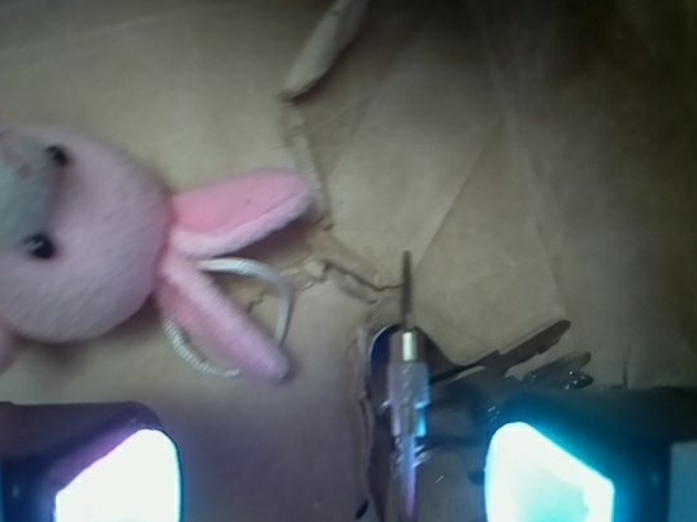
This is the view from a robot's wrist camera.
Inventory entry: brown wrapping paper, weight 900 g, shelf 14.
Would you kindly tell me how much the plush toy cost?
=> I can't tell from the photo.
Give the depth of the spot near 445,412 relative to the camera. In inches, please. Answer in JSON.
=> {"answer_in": 3.6}
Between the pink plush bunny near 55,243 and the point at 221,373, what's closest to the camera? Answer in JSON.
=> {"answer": "pink plush bunny near 55,243"}
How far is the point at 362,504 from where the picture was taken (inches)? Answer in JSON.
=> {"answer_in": 3.7}
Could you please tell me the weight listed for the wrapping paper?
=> 900 g
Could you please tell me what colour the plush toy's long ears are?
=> The plush toy's ears are pink.
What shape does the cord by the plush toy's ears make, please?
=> The cord makes a rounded loop.
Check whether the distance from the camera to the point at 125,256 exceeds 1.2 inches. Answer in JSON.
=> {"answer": true}
